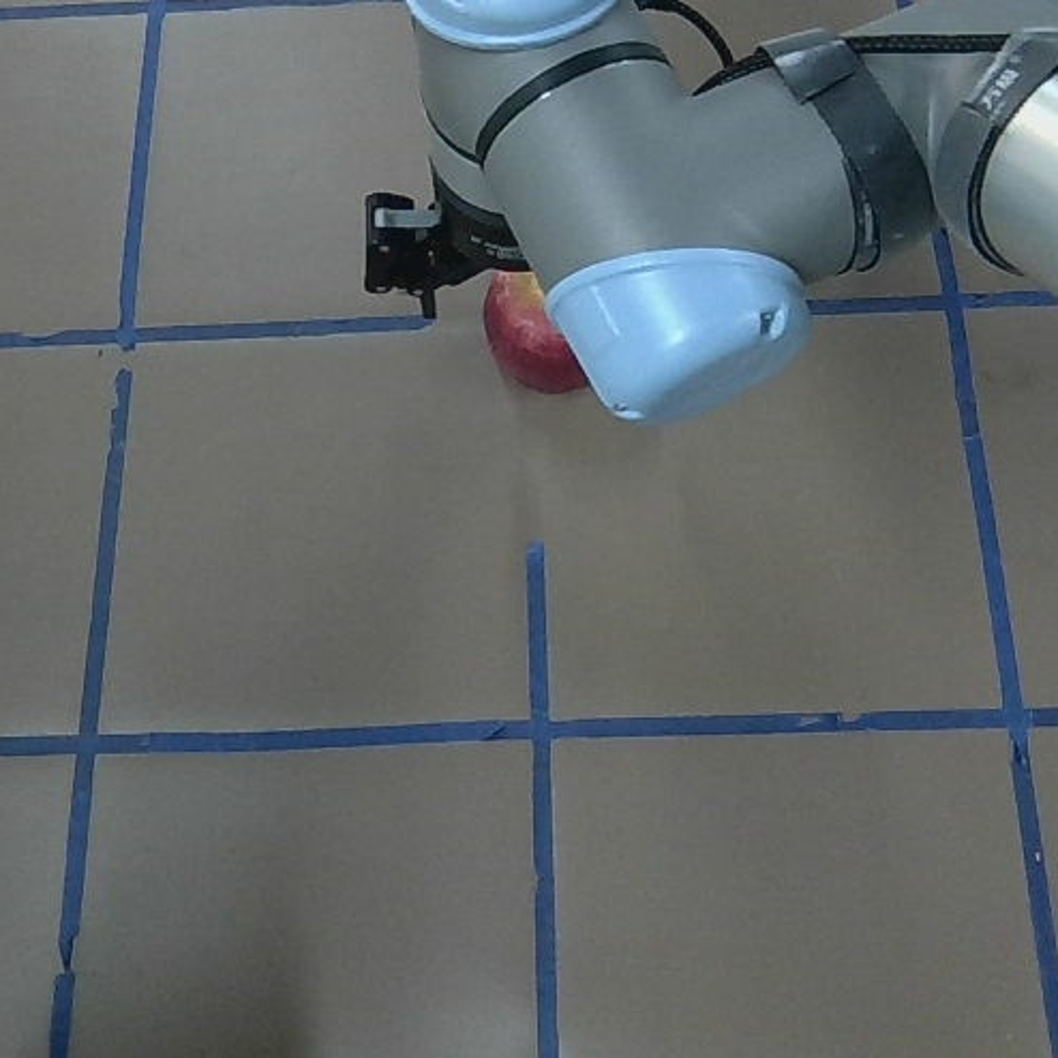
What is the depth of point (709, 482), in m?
0.835
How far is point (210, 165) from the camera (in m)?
0.942
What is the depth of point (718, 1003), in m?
0.723
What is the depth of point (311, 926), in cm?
74.9
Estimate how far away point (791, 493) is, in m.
0.831
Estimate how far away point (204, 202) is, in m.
0.931
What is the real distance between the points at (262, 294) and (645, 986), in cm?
43.9
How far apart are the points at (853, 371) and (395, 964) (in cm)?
40.5
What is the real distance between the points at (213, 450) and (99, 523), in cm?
7.5
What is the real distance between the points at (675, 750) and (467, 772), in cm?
10.8
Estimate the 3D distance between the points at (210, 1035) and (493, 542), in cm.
28.4
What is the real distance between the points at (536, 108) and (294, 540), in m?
0.412
